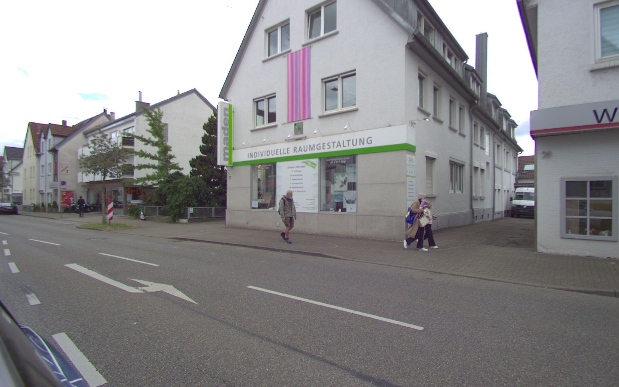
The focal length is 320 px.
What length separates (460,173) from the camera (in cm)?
1675

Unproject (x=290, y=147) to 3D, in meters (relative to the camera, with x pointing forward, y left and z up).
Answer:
(13.88, 0.61, 1.89)

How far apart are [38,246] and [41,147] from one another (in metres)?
41.8

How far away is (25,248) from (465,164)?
18838mm

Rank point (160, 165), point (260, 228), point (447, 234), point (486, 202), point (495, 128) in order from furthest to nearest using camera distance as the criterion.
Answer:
point (160, 165), point (495, 128), point (486, 202), point (260, 228), point (447, 234)

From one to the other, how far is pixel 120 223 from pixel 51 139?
91.5 feet

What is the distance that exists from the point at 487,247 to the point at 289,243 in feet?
19.4

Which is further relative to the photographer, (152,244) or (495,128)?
(495,128)

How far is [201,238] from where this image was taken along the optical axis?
499 inches

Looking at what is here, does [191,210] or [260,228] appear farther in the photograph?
[191,210]

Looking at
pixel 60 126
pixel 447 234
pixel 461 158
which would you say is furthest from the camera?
pixel 60 126

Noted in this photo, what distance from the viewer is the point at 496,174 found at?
24170 mm

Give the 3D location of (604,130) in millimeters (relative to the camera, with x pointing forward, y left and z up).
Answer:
(7592, -7088, 1413)

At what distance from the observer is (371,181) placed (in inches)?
452

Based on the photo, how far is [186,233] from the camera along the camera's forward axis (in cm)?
1482

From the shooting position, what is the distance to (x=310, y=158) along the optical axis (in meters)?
13.2

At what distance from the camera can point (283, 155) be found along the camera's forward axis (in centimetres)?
1415

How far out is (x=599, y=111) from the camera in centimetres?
728

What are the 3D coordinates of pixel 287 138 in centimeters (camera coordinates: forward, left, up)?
(1417, 78, 230)

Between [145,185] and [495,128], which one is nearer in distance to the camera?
[495,128]

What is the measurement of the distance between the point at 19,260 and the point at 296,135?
32.0 feet

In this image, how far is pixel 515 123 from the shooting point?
3131 centimetres

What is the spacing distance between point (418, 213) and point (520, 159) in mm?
33764
